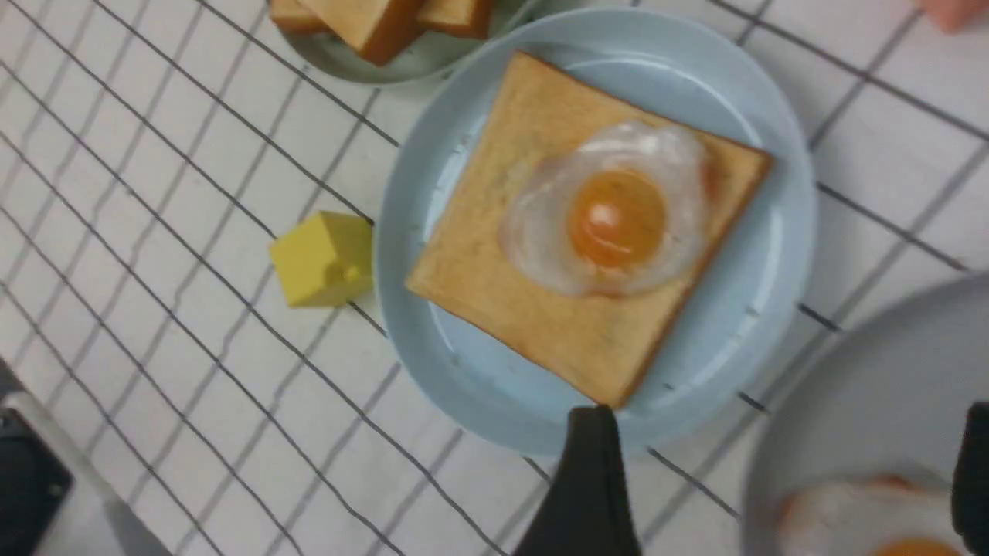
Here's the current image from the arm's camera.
A gripper closing on the yellow block seen at 323,259 needs an opening of about 5.1 cm.
A straight line from the plate seen at 773,254 to the yellow block seen at 323,259 would be 20.2 cm long.
